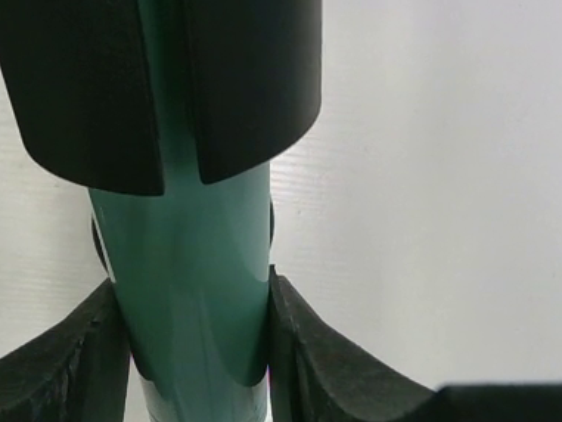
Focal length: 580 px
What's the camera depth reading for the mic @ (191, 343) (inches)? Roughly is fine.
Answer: roughly 5 inches
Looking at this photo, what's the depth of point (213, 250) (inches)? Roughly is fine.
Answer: roughly 4 inches
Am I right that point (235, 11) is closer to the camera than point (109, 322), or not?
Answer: yep
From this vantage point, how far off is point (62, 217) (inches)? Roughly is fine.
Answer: roughly 13 inches
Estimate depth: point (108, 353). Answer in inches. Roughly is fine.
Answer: roughly 4 inches
